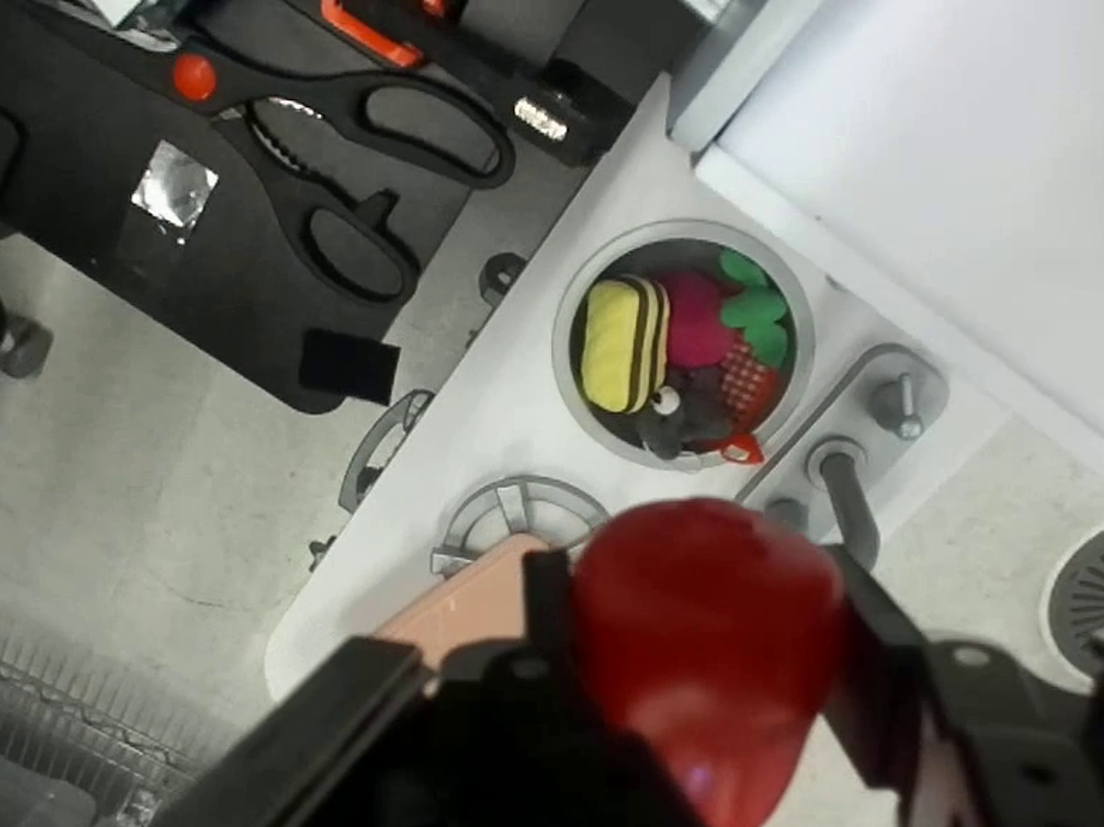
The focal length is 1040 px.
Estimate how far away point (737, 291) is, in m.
0.652
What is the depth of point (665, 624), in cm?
14.3
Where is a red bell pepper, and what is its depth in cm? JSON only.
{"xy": [711, 693], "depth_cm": 14.0}
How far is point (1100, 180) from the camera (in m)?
0.244
